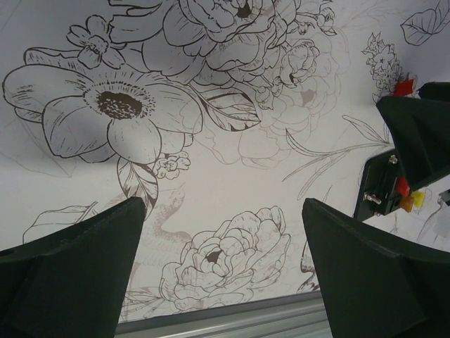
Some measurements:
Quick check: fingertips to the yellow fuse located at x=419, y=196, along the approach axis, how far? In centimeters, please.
8.4 cm
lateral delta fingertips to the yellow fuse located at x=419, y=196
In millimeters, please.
216 mm right
